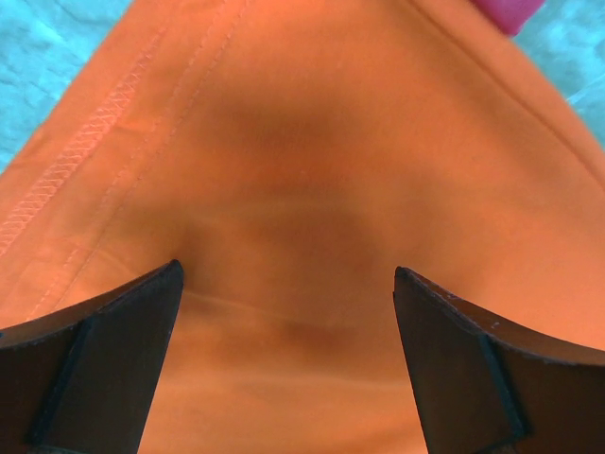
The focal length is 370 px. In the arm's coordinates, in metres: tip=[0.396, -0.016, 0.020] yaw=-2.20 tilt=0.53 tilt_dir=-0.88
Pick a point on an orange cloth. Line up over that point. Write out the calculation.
Orange cloth: pixel (297, 148)
Spot straight below the gripper: (284, 264)
Error right in the picture ≈ 0.005 m
Error up in the picture ≈ 0.049 m
Picture right, in the arm's axes = (cos(yaw), sin(yaw)) = (cos(-2.20), sin(-2.20)) = (-0.589, -0.808)
Picture up, in the arm's axes = (-sin(yaw), cos(yaw)) = (0.808, -0.589)
Move = error right × picture right + error up × picture up = 0.005 × (-0.589, -0.808) + 0.049 × (0.808, -0.589) = (0.037, -0.033) m
New position = tip + move = (0.396, -0.016) + (0.037, -0.033) = (0.433, -0.049) m
Distance to move = √(0.037² + (-0.033)²) = 0.050 m
Lined up before moving (within 0.02 m)? 0.050 ≥ 0.02, so no
